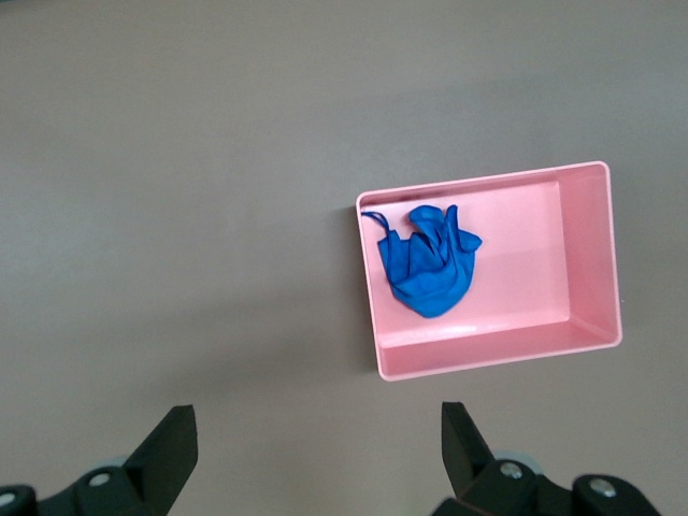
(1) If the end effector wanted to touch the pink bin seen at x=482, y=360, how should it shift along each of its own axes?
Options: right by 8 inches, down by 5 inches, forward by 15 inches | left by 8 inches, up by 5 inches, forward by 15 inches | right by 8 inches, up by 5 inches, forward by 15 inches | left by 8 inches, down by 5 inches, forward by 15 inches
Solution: right by 8 inches, down by 5 inches, forward by 15 inches
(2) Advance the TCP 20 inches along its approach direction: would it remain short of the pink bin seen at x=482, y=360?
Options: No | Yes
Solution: No
